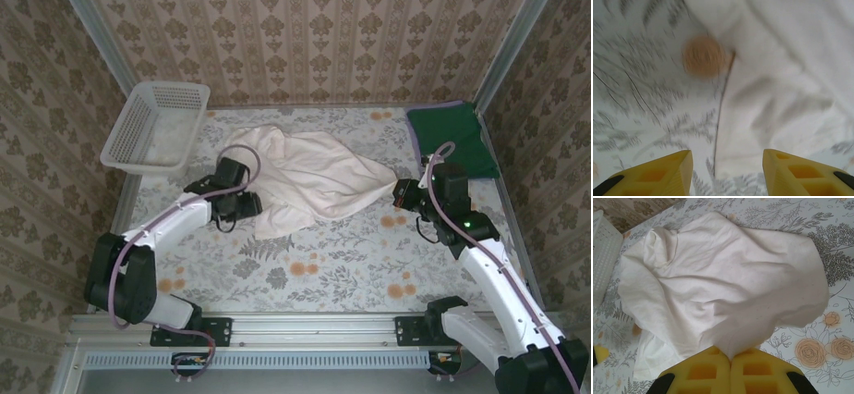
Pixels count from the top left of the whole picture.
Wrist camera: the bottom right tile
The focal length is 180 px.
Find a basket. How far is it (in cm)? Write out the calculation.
Position in the image: (593, 261)
Edge pixels: (601, 210), (601, 303)
Size in pixels = 303 - 210 = 93 px
Real size ≈ 31.0 cm
Depth = focal length * real size / size in pixels = 180 * 31.0 / 93 = 60.0 cm
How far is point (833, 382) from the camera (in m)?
0.223
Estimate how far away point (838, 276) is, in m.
0.261
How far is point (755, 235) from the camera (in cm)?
36.2
